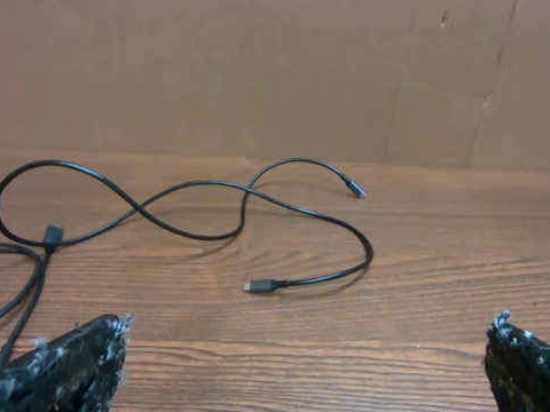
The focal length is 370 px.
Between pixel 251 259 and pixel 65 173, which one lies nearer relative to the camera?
pixel 251 259

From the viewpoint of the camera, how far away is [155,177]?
0.548m

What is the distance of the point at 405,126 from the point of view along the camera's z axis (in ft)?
1.908

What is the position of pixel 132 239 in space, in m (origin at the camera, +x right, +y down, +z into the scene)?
(-0.153, 0.037, 0.418)

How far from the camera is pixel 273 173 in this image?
0.569 meters

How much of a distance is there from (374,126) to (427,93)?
0.312 ft

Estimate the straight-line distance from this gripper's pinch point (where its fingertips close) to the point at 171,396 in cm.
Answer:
20.8

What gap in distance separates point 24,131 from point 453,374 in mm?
684

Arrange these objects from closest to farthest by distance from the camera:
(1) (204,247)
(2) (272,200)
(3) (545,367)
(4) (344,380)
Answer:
(3) (545,367) < (4) (344,380) < (1) (204,247) < (2) (272,200)

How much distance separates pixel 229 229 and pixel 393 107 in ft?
1.068

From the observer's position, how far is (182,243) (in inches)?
16.32

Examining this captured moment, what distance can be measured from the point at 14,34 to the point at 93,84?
0.113m

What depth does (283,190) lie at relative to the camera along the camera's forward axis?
1.711ft

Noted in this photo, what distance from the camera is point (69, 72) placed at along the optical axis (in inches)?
22.64

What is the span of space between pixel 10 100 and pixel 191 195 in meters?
0.339

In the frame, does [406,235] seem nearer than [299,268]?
No

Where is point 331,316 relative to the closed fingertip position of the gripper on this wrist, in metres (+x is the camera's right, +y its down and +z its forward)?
(0.042, 0.063, 0.228)

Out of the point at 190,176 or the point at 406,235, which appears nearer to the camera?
the point at 406,235

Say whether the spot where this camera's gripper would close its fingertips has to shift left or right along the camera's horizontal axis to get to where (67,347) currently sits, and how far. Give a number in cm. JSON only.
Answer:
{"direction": "left", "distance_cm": 5.0}

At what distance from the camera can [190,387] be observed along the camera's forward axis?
267mm

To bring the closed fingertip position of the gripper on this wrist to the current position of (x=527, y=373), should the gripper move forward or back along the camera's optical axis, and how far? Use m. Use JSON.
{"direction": "back", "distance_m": 0.021}

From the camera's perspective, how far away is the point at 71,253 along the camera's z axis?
0.398 meters

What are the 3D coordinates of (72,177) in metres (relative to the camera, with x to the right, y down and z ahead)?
(-0.279, -0.039, 0.543)

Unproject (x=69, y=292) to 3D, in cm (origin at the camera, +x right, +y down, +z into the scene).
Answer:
(-18.2, 7.7, 34.8)

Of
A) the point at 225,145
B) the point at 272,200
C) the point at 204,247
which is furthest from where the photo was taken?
the point at 225,145

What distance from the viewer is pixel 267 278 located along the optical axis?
365mm

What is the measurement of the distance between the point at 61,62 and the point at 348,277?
515mm
